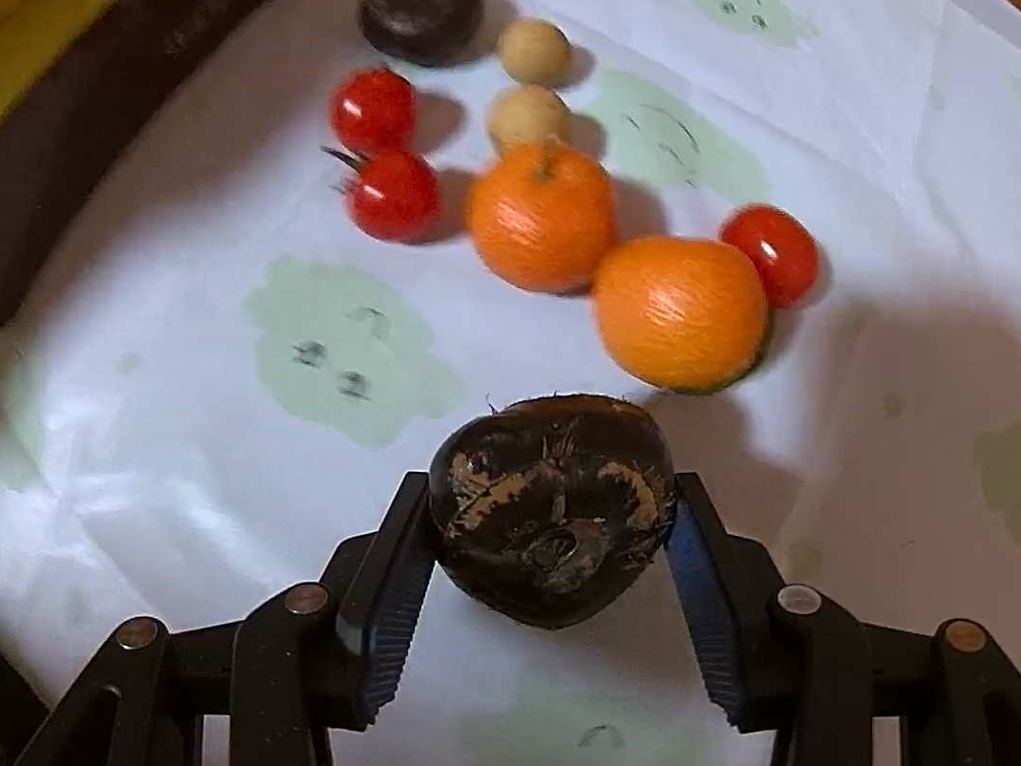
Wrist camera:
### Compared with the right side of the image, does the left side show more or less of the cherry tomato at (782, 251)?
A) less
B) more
A)

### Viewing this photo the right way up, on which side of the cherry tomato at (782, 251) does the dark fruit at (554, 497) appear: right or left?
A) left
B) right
A)

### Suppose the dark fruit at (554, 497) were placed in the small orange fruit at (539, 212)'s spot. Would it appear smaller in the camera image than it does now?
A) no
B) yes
B)

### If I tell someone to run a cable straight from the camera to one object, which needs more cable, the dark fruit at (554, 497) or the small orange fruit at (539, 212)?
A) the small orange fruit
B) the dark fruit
A)

